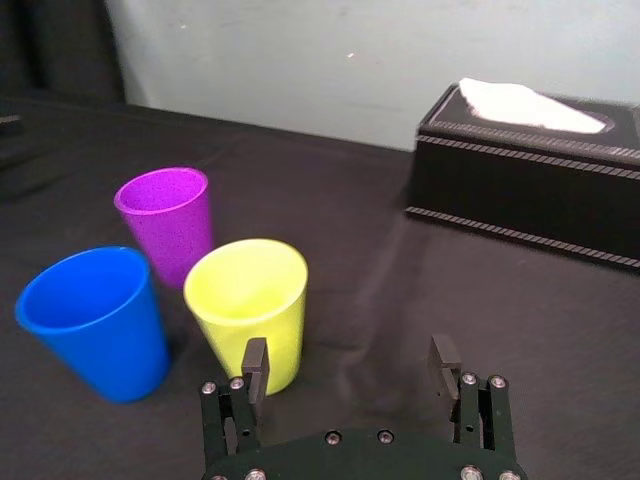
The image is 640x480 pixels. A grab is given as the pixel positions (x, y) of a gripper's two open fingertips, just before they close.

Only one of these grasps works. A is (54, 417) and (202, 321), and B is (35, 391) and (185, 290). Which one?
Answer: B

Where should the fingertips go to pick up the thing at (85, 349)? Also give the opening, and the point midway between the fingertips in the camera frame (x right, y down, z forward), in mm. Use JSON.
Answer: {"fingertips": [[22, 364], [175, 286]], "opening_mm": 86, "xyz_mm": [-126, 44, 227]}

